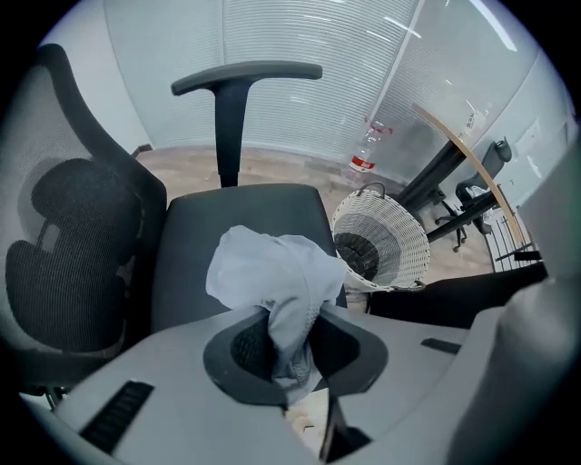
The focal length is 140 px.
Prompt: Judging from the image, how far is the basket near (x=399, y=242) from the point at (x=191, y=166) in mm? Number only.
Response: 1578

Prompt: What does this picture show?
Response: A robot gripper holds a pale cloth over the seat of a black office chair, with a woven basket on the floor nearby.

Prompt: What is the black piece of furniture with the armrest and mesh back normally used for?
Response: Sitting on

Prompt: Find the depth of the basket near (x=399, y=242). (in mm) Number only.
Response: 557

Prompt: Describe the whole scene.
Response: This is a wide-angle view of an office with a wood-look floor and glass partition walls. A gripper in the foreground is holding a light-coloured cloth above a dark office chair with an armrest and a mesh back. Behind it are a white woven basket with something dark inside, a clear container with a red label, and part of a desk with another chair beyond.

